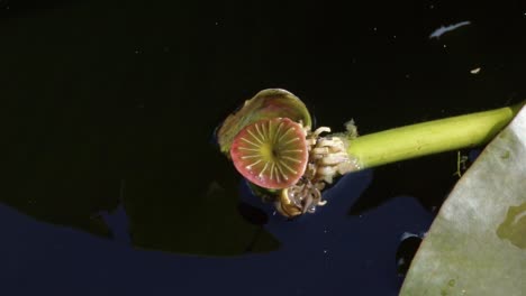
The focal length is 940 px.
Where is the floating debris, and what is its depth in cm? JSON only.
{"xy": [447, 29], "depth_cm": 20.6}
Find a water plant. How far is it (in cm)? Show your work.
Location: (325, 154)
Edge pixels: (226, 154), (514, 116)
Size in pixels = sqrt((514 - 226)^2 + (154 - 116)^2) = 290 px
Physical size ≈ 5.7 cm
Depth = focal length * physical size / size in pixels = 940 * 5.7 / 290 = 18.5 cm
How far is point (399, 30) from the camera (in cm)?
20.6
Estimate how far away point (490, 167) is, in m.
0.170
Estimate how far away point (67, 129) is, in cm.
20.3
